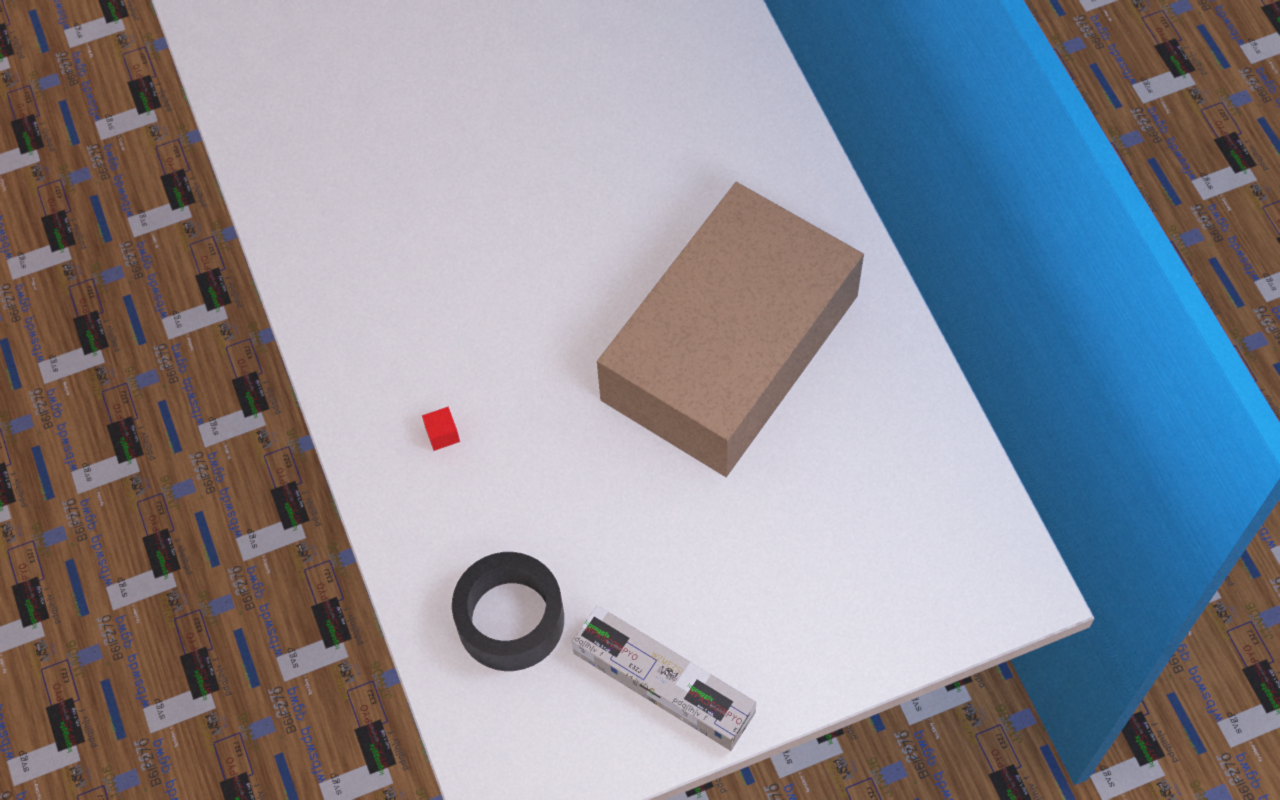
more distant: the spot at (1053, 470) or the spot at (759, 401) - The spot at (1053, 470)
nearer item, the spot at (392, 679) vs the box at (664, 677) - The box at (664, 677)
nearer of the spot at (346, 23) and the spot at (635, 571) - The spot at (635, 571)
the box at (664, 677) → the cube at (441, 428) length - 0.4 m
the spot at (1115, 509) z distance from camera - 2.1 m
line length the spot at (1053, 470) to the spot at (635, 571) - 0.6 m
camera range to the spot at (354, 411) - 2.1 m
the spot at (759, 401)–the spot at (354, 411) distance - 0.4 m
